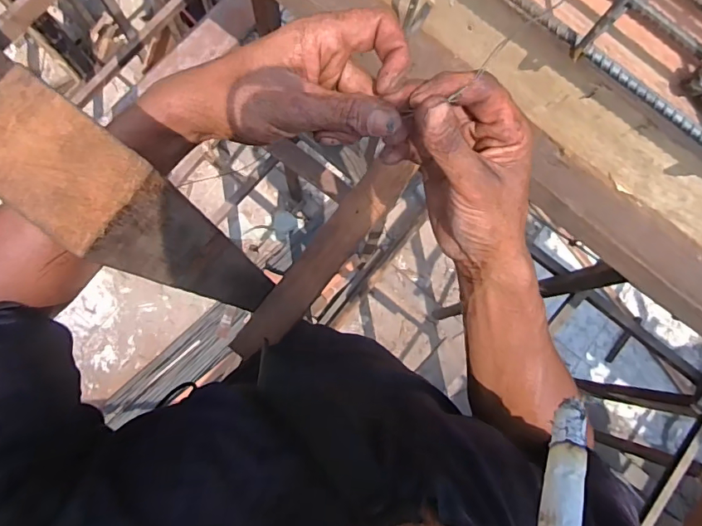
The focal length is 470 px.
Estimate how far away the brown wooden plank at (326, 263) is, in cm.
58.1
